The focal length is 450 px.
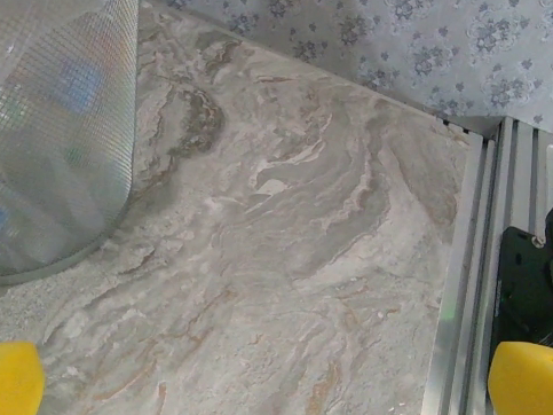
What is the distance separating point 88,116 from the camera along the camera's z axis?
308 mm

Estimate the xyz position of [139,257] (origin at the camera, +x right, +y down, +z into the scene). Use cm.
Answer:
(-12.6, 4.5, 40.6)

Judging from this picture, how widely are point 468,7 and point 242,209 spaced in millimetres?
396

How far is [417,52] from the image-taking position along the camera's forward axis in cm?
63.9

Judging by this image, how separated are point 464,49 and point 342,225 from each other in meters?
0.327

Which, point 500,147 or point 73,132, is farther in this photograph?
point 500,147

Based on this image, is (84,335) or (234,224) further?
(234,224)

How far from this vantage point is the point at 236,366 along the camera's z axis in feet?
1.206

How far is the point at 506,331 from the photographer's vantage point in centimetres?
43.0

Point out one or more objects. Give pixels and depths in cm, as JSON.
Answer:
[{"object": "marble table", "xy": [322, 221], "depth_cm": 47.4}]

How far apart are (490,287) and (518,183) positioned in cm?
17.2

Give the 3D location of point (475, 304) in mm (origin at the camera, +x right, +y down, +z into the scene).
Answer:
(198, 96, 456)

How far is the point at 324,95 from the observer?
59.9 centimetres

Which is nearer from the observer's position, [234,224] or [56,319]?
[56,319]

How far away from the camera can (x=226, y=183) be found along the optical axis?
477 millimetres

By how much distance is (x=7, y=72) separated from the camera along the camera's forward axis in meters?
0.236

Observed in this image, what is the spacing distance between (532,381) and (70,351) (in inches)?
13.65

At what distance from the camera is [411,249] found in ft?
1.563
